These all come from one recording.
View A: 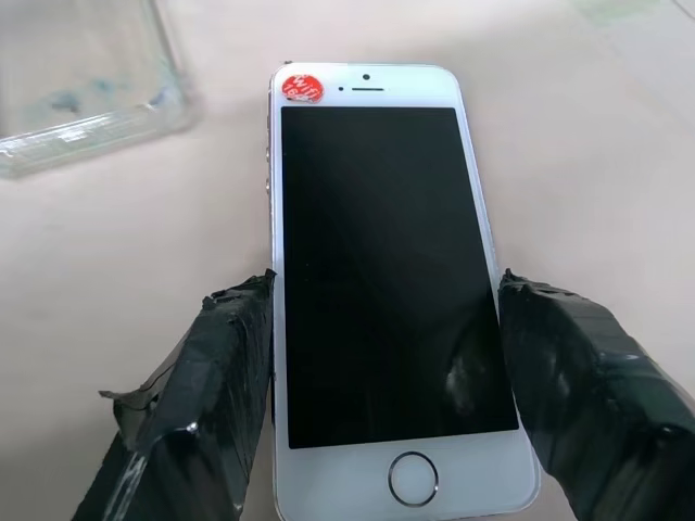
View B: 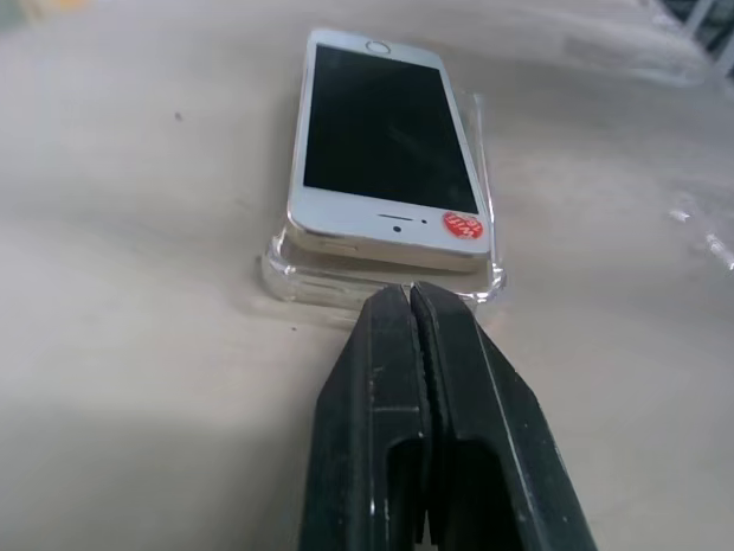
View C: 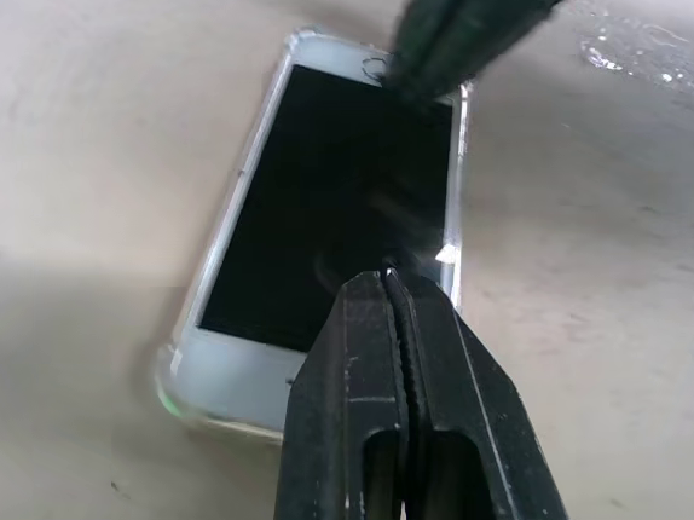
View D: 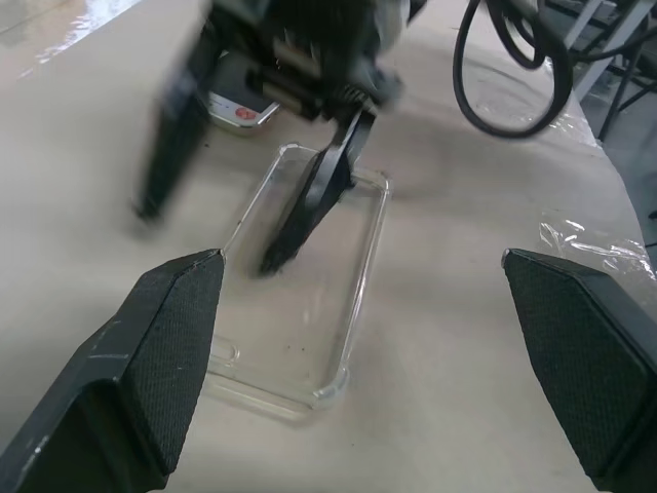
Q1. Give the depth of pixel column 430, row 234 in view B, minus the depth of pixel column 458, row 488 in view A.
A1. 0.027 m

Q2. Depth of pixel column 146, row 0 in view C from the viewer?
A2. About 0.157 m

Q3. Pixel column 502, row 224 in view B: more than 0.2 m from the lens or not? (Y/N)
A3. N

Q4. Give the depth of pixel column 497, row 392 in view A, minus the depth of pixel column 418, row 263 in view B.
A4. -0.021 m

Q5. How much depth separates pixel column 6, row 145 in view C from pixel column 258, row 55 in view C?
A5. About 0.030 m

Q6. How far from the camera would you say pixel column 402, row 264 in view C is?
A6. About 0.114 m

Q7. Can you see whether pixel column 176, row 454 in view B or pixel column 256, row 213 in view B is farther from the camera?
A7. Pixel column 256, row 213 in view B

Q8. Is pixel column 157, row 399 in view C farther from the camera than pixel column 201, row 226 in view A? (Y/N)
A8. N

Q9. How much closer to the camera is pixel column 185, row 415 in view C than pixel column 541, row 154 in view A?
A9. 0.042 m

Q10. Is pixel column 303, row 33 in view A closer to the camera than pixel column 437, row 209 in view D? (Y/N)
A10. Y

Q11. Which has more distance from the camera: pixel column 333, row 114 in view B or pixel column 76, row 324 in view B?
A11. Pixel column 333, row 114 in view B

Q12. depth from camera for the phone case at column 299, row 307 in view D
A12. About 0.150 m

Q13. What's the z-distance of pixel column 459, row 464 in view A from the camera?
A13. About 0.087 m

